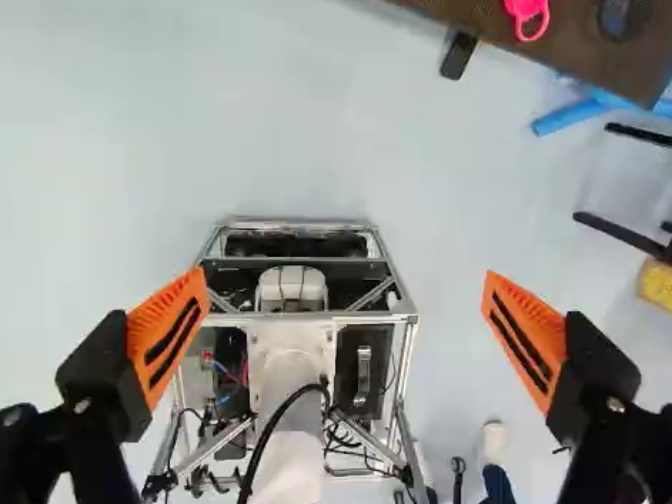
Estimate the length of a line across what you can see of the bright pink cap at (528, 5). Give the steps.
Actual size ≈ 5.5 cm
Endpoints: (505, 5), (547, 5)
Size in the image = 547 - 505 = 42 px
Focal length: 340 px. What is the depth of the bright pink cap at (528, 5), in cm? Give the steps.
Distance = focal length * actual size / size in the image = 340 * 5.5 / 42 = 44.5 cm
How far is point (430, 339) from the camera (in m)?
1.507
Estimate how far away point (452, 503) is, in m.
1.837
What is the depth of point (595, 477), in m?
0.084
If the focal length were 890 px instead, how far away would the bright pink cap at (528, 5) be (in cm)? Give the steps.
Distance = focal length * actual size / size in the image = 890 * 5.5 / 42 = 116.5 cm
